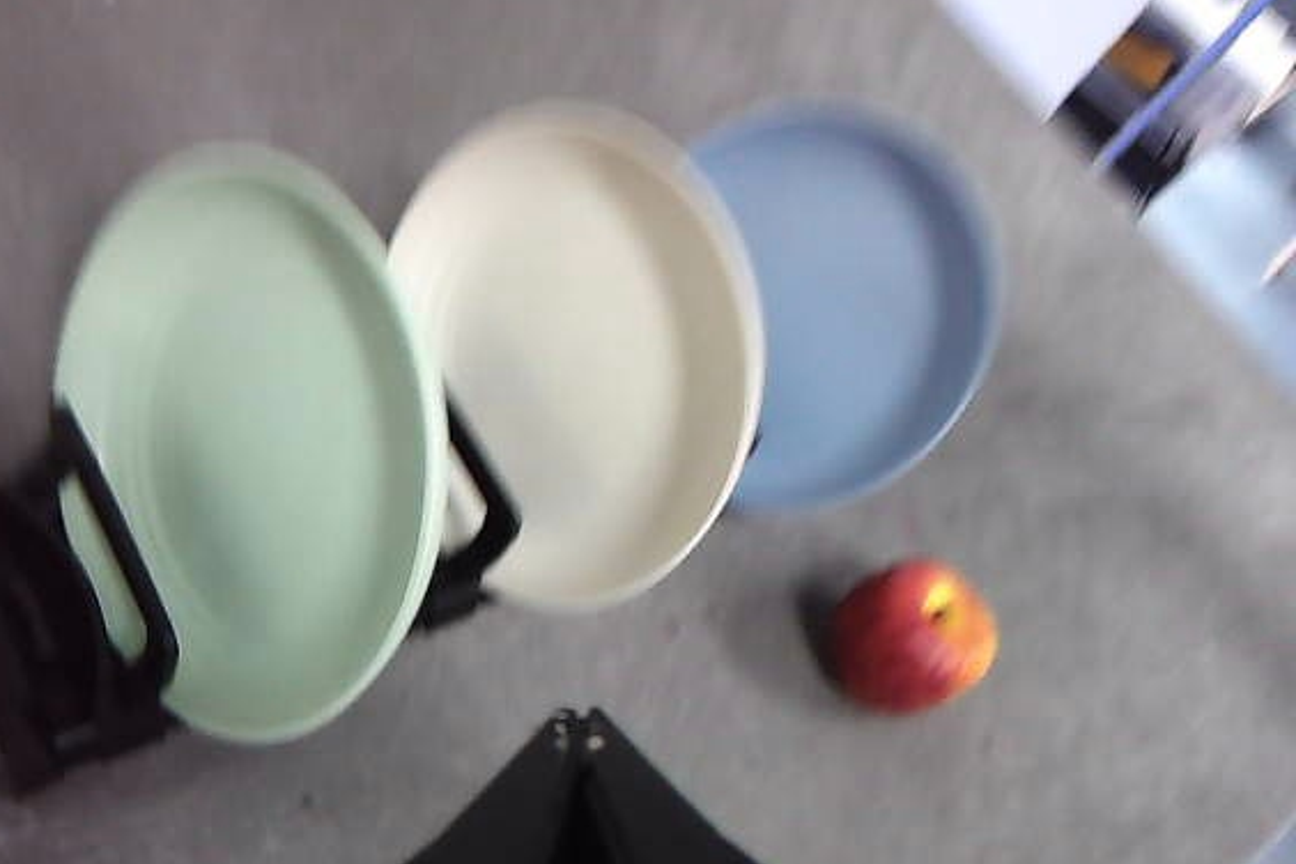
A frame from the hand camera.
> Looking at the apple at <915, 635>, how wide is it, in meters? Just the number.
0.080
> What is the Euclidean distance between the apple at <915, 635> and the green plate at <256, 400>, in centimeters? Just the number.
31.0
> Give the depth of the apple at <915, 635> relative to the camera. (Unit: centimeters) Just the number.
48.6
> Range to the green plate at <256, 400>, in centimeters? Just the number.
35.6
